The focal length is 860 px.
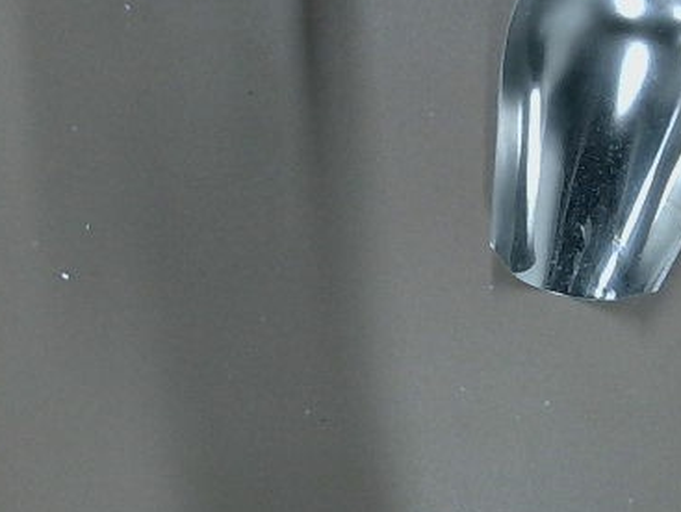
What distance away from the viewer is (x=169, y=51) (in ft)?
1.221

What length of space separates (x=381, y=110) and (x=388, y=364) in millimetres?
107

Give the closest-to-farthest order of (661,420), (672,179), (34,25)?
(672,179) < (661,420) < (34,25)

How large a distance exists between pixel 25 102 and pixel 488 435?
243 mm

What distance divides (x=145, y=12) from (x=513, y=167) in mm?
170

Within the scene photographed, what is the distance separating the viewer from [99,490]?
38.1 centimetres

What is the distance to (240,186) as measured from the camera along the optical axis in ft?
1.212

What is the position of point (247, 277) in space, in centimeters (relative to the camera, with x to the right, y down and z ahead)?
(-3.9, 0.9, 37.0)

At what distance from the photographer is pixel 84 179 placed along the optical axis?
379 mm

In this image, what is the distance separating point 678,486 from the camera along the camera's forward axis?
0.347 metres

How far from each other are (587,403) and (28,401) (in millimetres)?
238

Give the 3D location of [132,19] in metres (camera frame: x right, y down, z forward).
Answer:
(-0.088, -0.101, 0.374)

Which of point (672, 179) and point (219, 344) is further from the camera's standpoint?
point (219, 344)

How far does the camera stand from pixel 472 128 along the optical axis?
13.98 inches

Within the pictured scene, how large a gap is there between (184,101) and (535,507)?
22.7 cm

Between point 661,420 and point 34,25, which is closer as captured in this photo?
point 661,420

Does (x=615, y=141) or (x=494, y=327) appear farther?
(x=494, y=327)

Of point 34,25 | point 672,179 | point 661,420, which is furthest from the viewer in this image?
point 34,25

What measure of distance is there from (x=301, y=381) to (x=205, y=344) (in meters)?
0.044

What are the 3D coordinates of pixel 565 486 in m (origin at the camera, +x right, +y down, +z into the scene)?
(0.094, 0.097, 0.354)

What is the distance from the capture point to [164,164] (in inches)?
14.71

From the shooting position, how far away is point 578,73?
31.9cm

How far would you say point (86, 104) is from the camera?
37.8 cm
